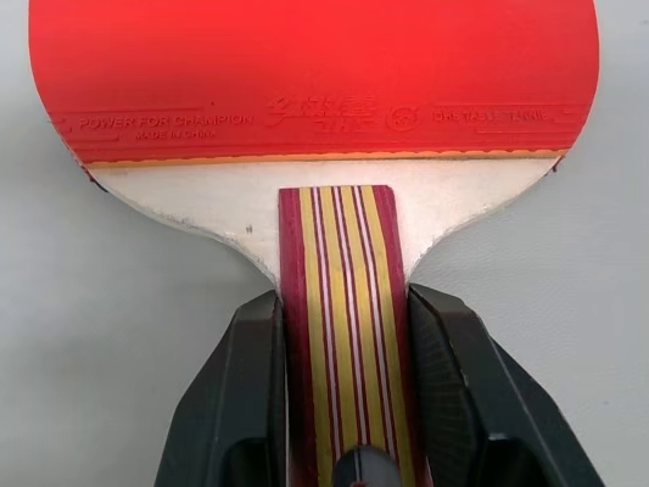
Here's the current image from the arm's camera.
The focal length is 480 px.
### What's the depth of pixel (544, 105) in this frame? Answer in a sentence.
Pixel (544, 105) appears at a camera distance of 11.7 cm.

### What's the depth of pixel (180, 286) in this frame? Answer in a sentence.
Pixel (180, 286) appears at a camera distance of 11.4 cm.

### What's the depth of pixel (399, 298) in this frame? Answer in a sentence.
Pixel (399, 298) appears at a camera distance of 9.1 cm.

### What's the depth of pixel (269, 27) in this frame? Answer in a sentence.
Pixel (269, 27) appears at a camera distance of 10.8 cm.

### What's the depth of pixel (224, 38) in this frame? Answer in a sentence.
Pixel (224, 38) appears at a camera distance of 10.6 cm.

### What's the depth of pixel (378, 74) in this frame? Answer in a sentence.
Pixel (378, 74) appears at a camera distance of 11.0 cm.

